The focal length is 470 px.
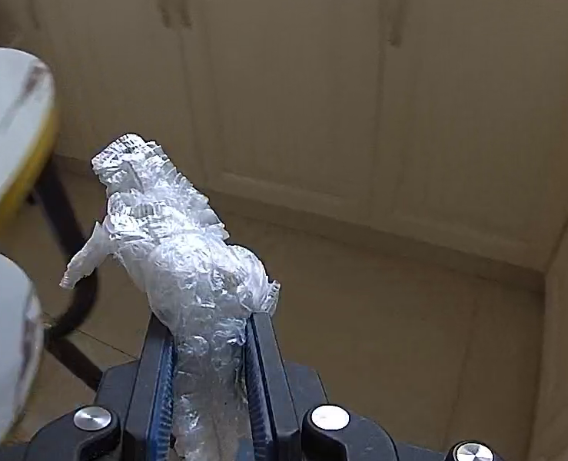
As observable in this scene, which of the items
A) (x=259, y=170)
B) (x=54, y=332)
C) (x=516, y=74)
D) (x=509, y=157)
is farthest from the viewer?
(x=259, y=170)

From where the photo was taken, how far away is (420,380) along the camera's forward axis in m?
0.879

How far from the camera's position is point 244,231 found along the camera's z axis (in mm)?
1190

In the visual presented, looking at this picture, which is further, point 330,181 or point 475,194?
point 330,181

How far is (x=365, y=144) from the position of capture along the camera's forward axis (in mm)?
940

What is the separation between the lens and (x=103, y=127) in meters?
1.182

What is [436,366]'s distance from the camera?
0.900 m

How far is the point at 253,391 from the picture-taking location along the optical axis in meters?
0.092

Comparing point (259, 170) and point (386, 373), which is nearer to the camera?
point (386, 373)

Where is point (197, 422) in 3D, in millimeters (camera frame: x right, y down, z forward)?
(-21, 49, 112)

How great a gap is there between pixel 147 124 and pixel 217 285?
109.9cm

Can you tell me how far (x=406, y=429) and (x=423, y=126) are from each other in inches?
22.19

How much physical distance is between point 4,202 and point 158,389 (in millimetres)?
181

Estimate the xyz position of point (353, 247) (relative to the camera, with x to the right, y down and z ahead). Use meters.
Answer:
(0.170, 0.040, 1.139)

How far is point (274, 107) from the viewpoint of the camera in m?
0.965

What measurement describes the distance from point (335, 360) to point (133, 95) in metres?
0.765

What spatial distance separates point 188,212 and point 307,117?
860mm

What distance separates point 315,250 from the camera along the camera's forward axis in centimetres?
113.8

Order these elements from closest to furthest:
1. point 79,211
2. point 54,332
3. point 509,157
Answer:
point 54,332 → point 509,157 → point 79,211

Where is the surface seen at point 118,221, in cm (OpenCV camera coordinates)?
(-4.4, -0.2, 12.0)

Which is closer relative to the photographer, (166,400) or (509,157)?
(166,400)

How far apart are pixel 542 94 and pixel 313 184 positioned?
0.538 meters

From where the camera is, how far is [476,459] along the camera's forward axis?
0.070 m
